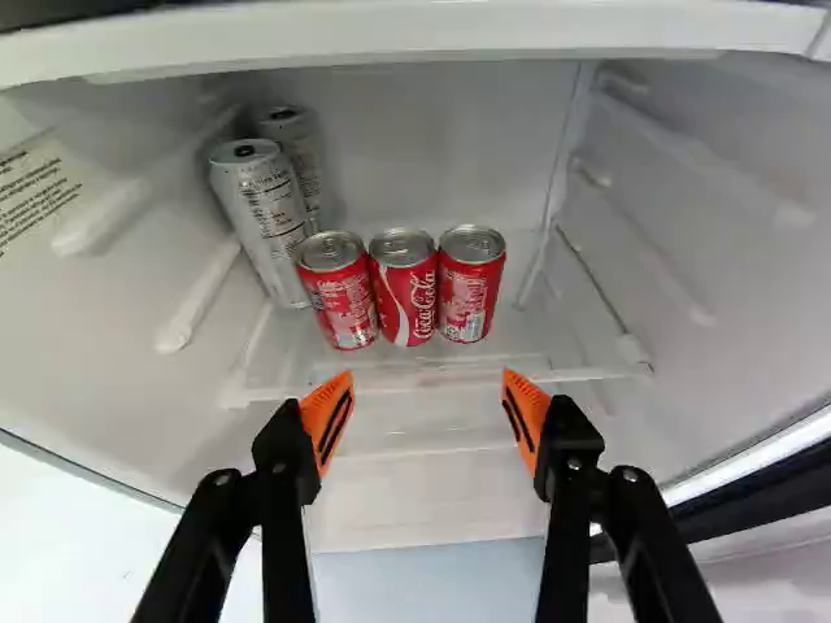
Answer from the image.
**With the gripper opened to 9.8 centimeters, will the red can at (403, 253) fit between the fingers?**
yes

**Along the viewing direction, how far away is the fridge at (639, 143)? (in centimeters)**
28.5

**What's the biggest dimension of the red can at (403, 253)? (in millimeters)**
108

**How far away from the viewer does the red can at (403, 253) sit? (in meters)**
0.250

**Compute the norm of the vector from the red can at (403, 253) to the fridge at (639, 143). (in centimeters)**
24.8

